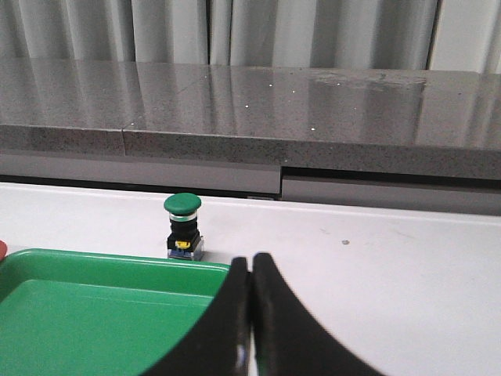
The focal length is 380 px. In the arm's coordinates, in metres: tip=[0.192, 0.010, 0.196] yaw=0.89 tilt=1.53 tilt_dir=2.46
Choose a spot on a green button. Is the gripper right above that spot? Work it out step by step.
Green button: pixel (182, 204)
Going straight down, the gripper lands: below the image
Offset right in the image ~ -0.070 m
Offset up in the image ~ 0.255 m
Image right, in the arm's axes = (cos(yaw), sin(yaw)) = (cos(0.89), sin(0.89)) = (0.629, 0.777)
Image up, in the arm's axes = (-sin(yaw), cos(yaw)) = (-0.777, 0.629)
Move = offset right * image right + offset up * image up = -0.070 * (0.629, 0.777) + 0.255 * (-0.777, 0.629) = (-0.242, 0.106) m
Target = tip + move = (0.192, 0.010) + (-0.242, 0.106) = (-0.050, 0.116) m
Length of the move = sqrt((-0.242)**2 + 0.106**2) = 0.264 m
Lined up (within 0.02 m)? 0.264 >= 0.02, so no
